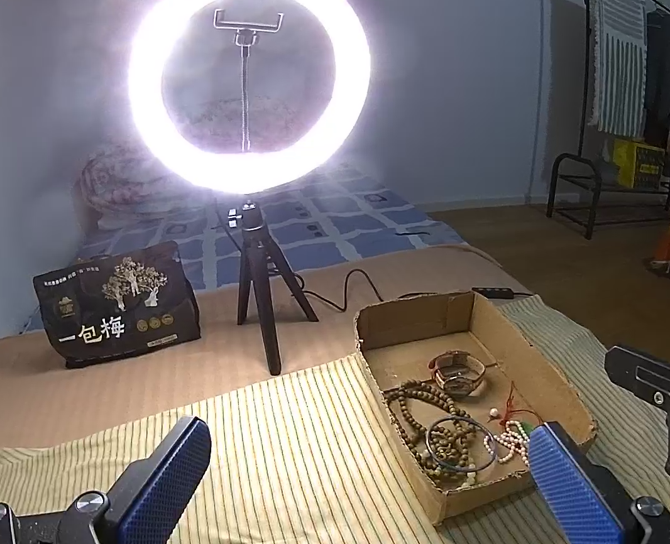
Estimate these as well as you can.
1. Give the depth of the cardboard box seen at [538, 362] relative to the camera. Tell me briefly.
Looks like 0.364 meters.
2. Give the depth of the point at [440, 404] relative to the camera. Tell me briefly.
Looks like 0.383 meters.
3. Give the depth of the point at [178, 73] relative to the camera. Tell me briefly.
Looks like 0.362 meters.
